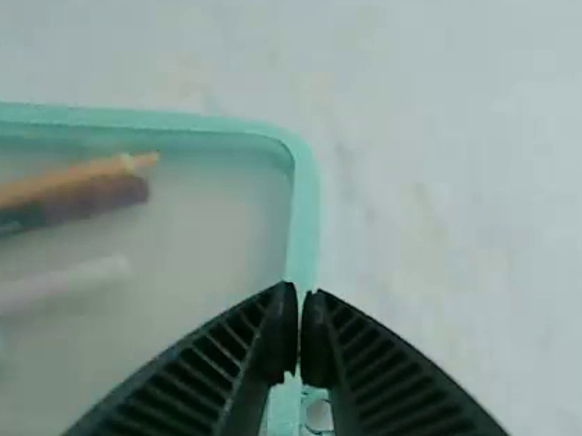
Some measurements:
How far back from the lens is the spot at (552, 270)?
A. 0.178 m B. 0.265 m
B
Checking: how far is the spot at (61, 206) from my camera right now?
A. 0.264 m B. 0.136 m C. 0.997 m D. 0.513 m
A
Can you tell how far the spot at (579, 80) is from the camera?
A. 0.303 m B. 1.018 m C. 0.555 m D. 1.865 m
A
